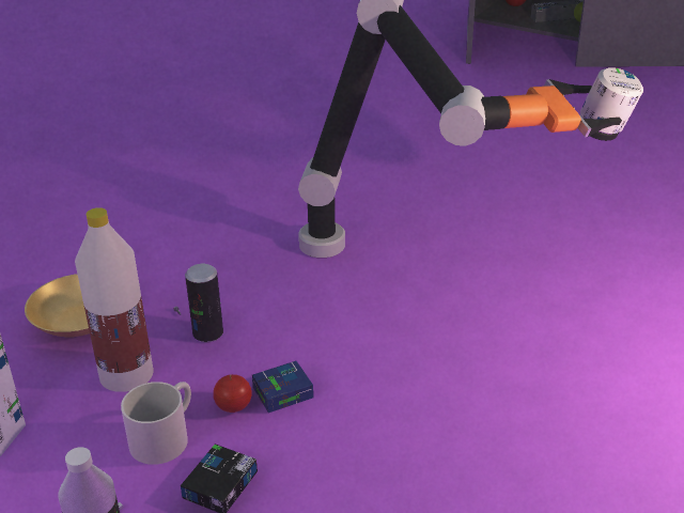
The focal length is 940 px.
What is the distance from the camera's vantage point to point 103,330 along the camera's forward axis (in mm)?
1447

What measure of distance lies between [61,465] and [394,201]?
2.999 feet

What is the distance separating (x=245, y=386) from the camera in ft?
4.769

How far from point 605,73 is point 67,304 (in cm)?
102.4

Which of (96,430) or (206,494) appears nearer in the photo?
(206,494)

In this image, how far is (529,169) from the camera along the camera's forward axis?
210.9 centimetres

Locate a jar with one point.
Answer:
(611, 99)

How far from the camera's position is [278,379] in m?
1.491

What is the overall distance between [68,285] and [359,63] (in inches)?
26.00

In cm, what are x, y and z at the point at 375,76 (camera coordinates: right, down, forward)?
(9.1, -48.8, 254.9)

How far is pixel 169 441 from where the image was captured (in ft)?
4.496

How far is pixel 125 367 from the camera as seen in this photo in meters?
1.489

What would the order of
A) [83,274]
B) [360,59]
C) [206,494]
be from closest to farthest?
[206,494]
[83,274]
[360,59]

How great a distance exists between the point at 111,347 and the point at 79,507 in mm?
366

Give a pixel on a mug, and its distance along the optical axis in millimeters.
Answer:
(157, 434), 1352 millimeters

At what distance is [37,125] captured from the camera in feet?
7.630

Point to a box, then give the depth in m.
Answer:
[219, 479], 1.322 m

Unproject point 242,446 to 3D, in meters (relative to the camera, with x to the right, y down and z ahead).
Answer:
(-0.150, 0.285, 1.413)

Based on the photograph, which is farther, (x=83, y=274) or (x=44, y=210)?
(x=44, y=210)

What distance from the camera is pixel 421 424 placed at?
4.742ft
